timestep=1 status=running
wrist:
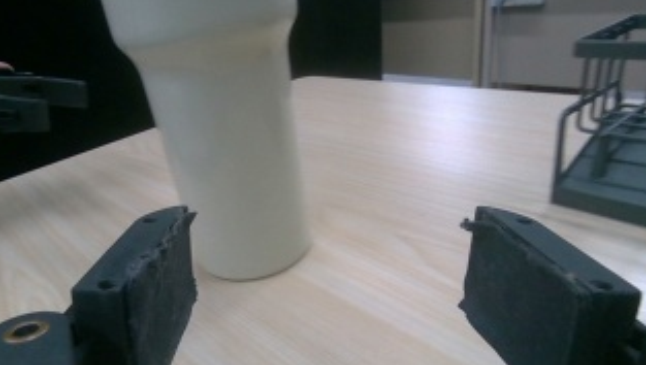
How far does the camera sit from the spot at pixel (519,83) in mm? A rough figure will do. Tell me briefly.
About 1687 mm.
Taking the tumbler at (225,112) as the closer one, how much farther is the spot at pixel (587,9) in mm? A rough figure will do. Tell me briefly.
Something like 1243 mm.
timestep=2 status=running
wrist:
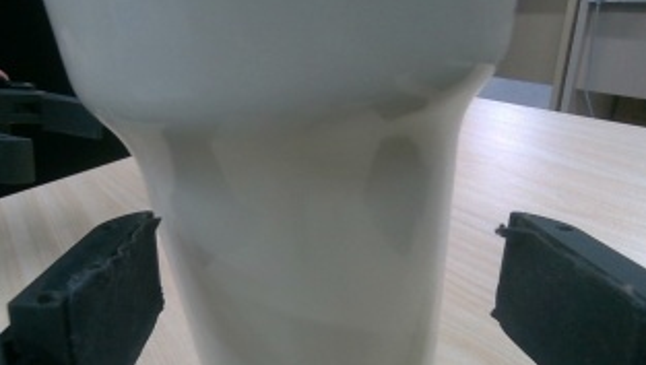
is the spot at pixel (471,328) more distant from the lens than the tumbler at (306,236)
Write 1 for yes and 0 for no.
1
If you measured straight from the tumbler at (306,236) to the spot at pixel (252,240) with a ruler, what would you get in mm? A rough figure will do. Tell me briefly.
I get 11 mm.
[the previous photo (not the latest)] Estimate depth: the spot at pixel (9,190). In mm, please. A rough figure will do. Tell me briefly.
452 mm from the camera.
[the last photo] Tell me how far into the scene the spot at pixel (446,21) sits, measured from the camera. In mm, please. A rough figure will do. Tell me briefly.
It's about 73 mm away.
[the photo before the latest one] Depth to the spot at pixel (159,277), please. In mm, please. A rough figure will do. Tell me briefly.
75 mm from the camera.
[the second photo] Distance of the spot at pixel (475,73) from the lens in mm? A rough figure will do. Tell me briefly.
Somewhere near 83 mm.
